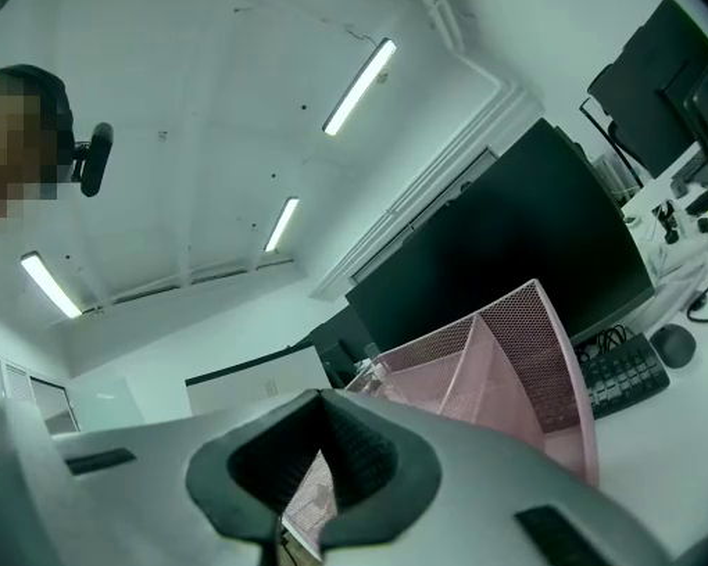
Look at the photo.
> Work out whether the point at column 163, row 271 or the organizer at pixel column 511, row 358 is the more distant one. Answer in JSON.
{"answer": "point at column 163, row 271"}
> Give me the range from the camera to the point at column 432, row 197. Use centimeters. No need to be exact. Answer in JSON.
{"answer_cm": 305}
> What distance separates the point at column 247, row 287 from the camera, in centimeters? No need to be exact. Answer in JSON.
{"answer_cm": 366}
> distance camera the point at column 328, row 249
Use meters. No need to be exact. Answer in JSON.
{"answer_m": 4.02}
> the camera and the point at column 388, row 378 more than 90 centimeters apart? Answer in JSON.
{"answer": false}
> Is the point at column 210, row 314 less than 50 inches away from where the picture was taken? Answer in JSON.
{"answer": false}
